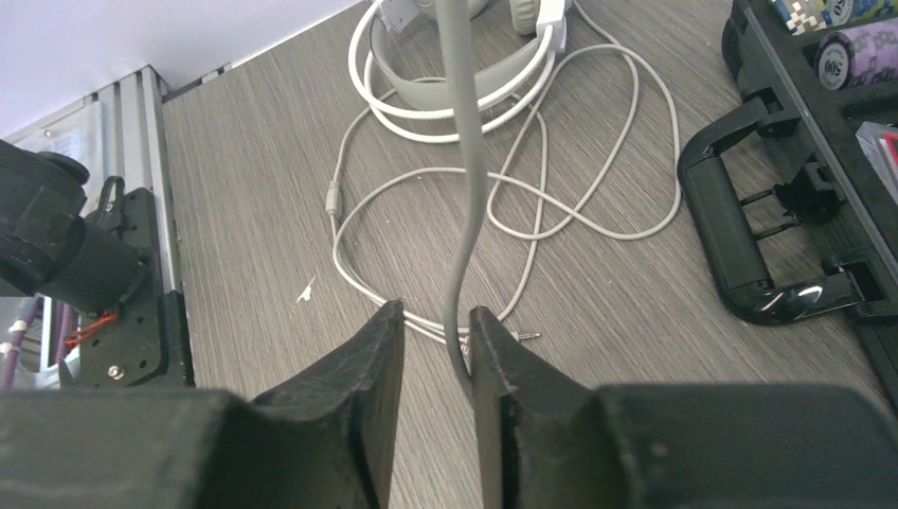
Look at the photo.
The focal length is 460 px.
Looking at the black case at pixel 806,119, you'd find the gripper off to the left in this shot.
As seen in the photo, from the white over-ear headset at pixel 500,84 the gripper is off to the left.
